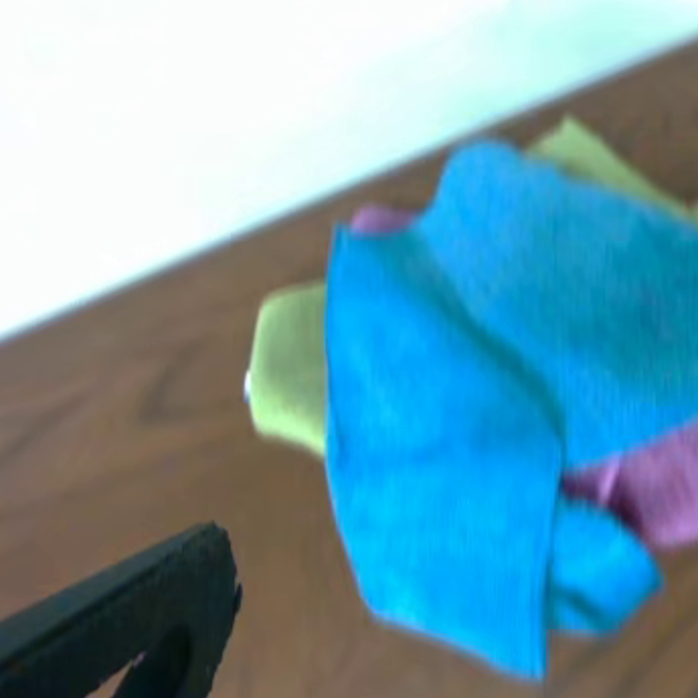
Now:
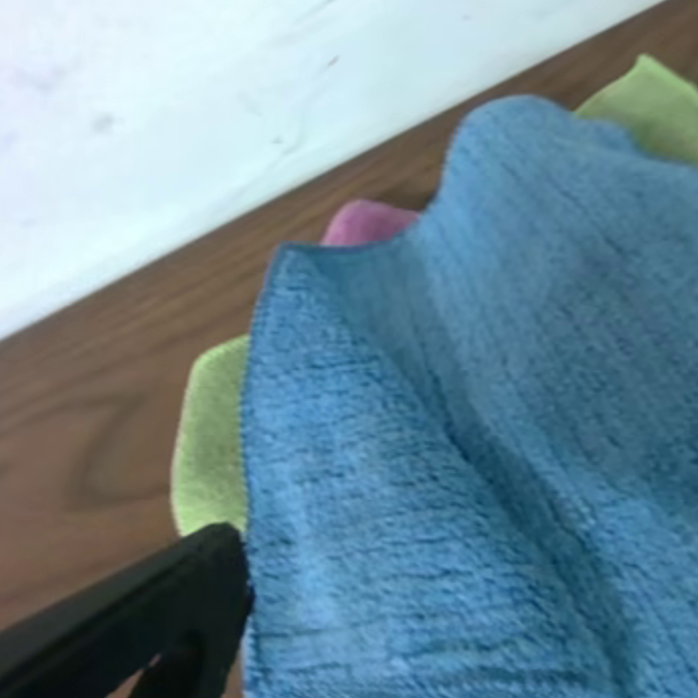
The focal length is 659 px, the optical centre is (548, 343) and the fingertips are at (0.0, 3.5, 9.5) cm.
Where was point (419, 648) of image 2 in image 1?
[449, 429]
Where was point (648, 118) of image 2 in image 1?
[570, 159]
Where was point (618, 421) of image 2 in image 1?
[553, 315]
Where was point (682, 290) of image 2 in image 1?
[589, 248]
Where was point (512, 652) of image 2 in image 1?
[502, 427]
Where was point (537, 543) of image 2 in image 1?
[512, 378]
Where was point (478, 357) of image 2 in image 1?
[470, 290]
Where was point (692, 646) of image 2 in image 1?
[597, 418]
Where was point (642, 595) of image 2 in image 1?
[570, 397]
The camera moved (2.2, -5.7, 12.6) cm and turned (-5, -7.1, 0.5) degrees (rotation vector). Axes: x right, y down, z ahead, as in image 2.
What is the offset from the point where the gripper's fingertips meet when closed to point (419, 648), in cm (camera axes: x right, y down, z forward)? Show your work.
Match in image 1: (449, 429)
Lens distortion: small
Without the rotation = (449, 429) rotated by (5, 7.1, -0.5) degrees = (532, 371)
Shift in y = 371 - 648 = -277 px
Pixels from centre = 371 - 343 = 28 px
Depth = (focal length × move down - pixels from centre × move ahead) / shift = (659 × (-5.7) - 28 × 12.6) / (-277) = (-3756.3 - 352.8) / (-277) = -4109.1 / (-277) = 14.8 cm
Right of the camera = (x - centre x) × depth / focal length = (419 - 548) × 14.8 / 659 = -2.9 cm
Down from the camera = (y - centre y) × depth / focal length = (648 - 343) × 14.8 / 659 = 6.8 cm
Offset = (right, down, depth) - fingertips = (-2.9, 6.8, 14.8) - (0.0, 3.5, 9.5) = (-2.9, 3.3, 5.3) cm
Between the fingers? no
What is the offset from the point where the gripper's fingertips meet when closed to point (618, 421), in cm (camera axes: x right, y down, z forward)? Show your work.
Match in image 1: (553, 315)
Lens distortion: small
Without the rotation = (553, 315) rotated by (5, 7.1, -0.5) degrees = (635, 256)
Shift in y = 256 - 421 = -165 px
Pixels from centre = 256 - 343 = -87 px
Depth = (focal length × move down - pixels from centre × move ahead) / shift = (659 × (-5.7) - (-87) × 12.6) / (-165) = (-3756.3 - (-1096.2)) / (-165) = -2660.1 / (-165) = 16.1 cm
Right of the camera = (x - centre x) × depth / focal length = (618 - 548) × 16.1 / 659 = 1.7 cm
Down from the camera = (y - centre y) × depth / focal length = (421 - 343) × 16.1 / 659 = 1.9 cm
Offset = (right, down, depth) - fingertips = (1.7, 1.9, 16.1) - (0.0, 3.5, 9.5) = (1.7, -1.6, 6.6) cm
Between the fingers? no
